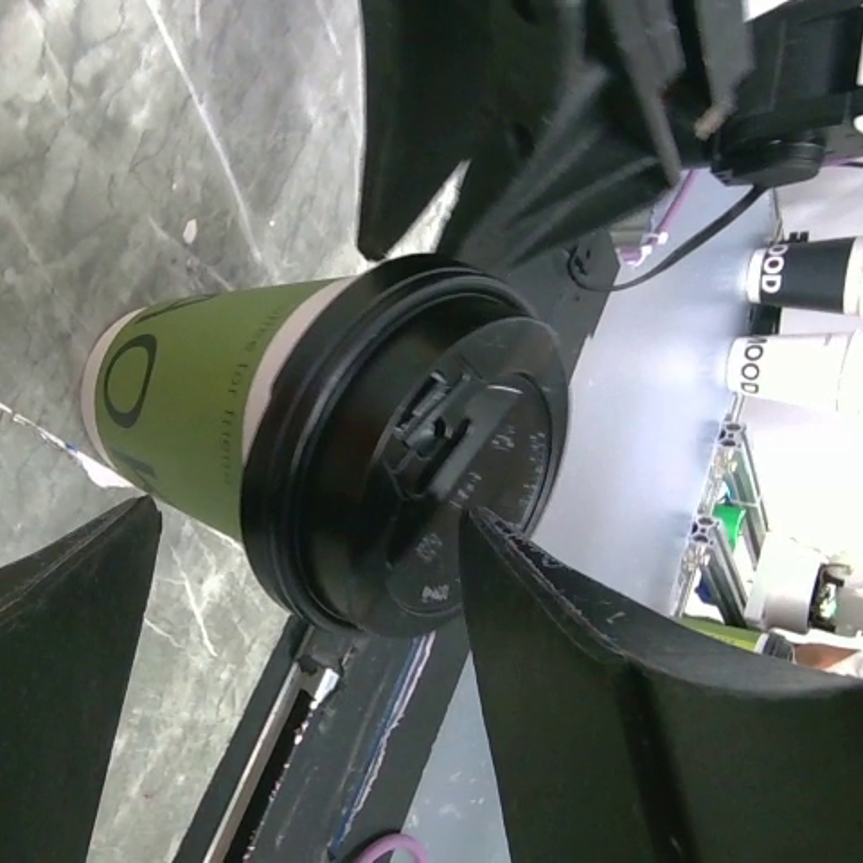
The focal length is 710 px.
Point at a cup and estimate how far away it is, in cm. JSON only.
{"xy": [326, 421], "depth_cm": 13.4}
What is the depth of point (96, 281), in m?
0.220
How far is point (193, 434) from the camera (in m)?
0.167
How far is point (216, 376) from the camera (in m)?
0.164
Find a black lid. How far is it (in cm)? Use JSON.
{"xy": [418, 409], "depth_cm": 13.1}
